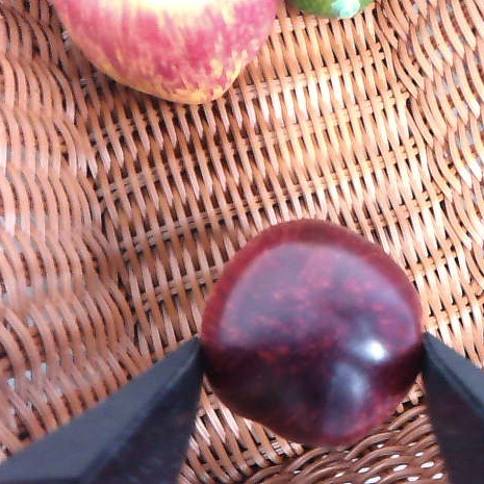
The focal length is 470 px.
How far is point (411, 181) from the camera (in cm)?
19.6
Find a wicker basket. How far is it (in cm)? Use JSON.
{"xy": [285, 152], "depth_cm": 19.0}
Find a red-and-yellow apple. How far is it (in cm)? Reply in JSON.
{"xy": [164, 31], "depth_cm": 13.3}
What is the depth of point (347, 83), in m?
0.198
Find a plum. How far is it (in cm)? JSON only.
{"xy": [310, 333], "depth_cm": 11.4}
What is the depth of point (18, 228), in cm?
14.1
